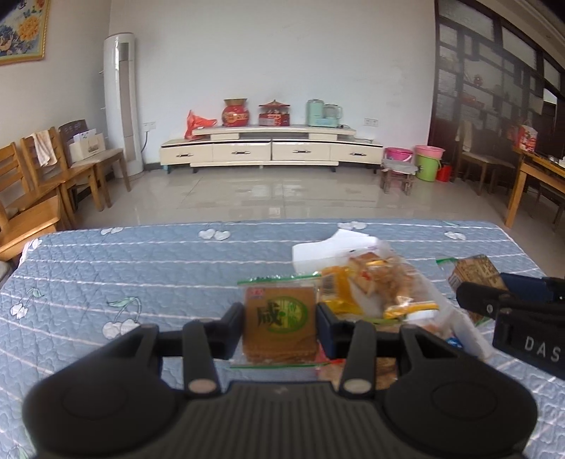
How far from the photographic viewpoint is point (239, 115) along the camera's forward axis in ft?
7.35

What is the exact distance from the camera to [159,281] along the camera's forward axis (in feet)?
1.30

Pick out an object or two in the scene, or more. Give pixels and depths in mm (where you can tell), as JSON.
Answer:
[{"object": "wooden table", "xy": [518, 191]}, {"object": "low TV cabinet", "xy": [269, 148], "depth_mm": 2335}, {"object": "brown cracker packet", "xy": [281, 317], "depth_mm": 125}, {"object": "white bag", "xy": [317, 248], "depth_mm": 448}, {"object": "blue quilt", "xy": [141, 267], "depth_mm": 425}]

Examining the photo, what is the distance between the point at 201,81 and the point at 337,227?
2452 millimetres

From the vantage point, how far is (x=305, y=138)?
92.13 inches

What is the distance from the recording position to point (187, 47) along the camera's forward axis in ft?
6.36

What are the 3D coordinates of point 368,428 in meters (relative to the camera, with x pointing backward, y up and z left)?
(-0.045, -0.038, -0.019)

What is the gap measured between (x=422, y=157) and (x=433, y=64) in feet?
3.71

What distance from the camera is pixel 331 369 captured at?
0.810ft

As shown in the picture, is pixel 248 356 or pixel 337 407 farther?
pixel 248 356

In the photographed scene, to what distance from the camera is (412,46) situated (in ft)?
6.24

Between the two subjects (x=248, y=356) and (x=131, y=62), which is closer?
(x=248, y=356)

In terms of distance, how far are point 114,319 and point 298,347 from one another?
0.32m

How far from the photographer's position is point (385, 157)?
2.48 meters

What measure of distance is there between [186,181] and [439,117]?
2.78 meters

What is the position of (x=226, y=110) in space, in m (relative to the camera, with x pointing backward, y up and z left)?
(-2.236, 1.309, 0.516)

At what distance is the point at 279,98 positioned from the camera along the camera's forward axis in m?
2.28
